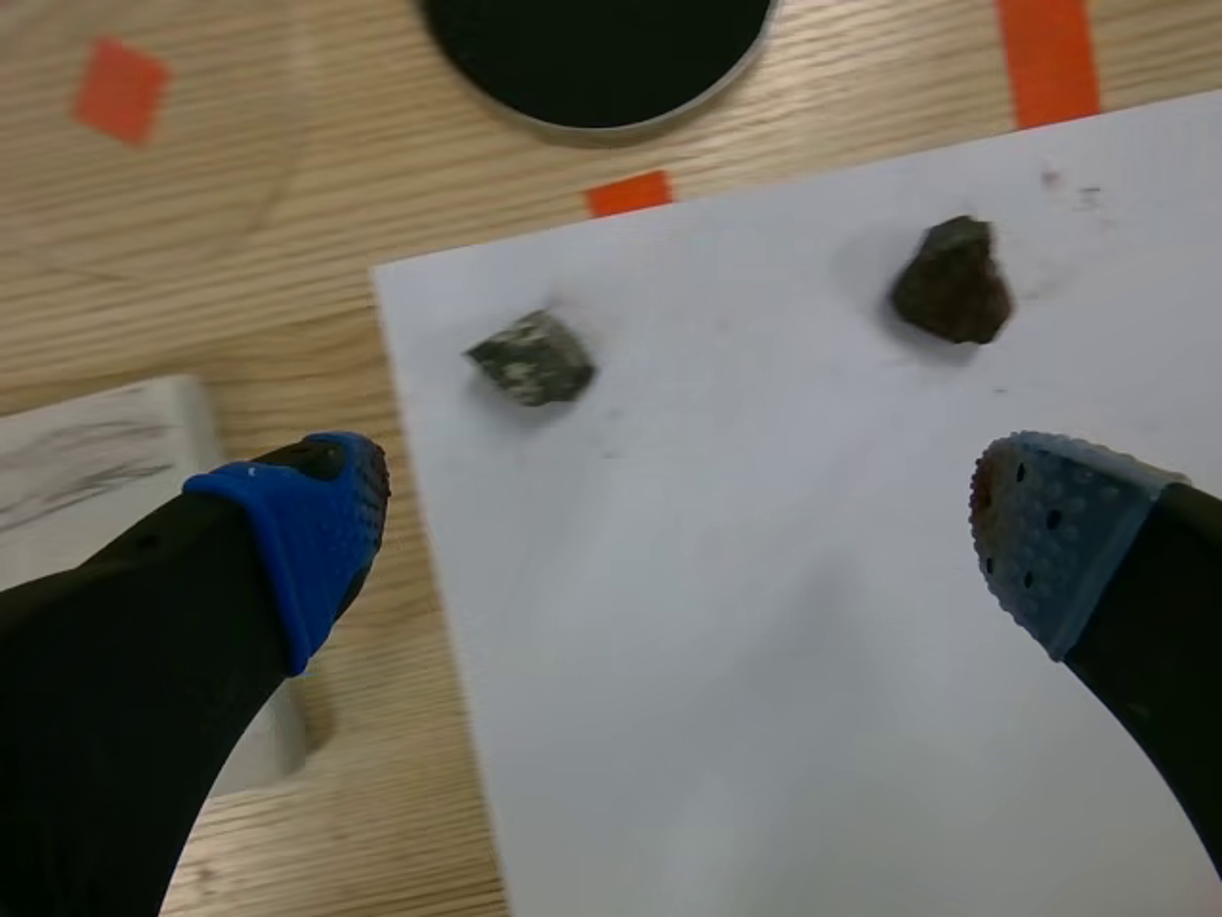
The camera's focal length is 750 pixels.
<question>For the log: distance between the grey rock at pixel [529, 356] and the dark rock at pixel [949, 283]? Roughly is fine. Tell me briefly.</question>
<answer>approx 9 centimeters</answer>
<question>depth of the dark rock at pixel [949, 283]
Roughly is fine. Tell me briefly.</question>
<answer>About 16 centimeters.</answer>
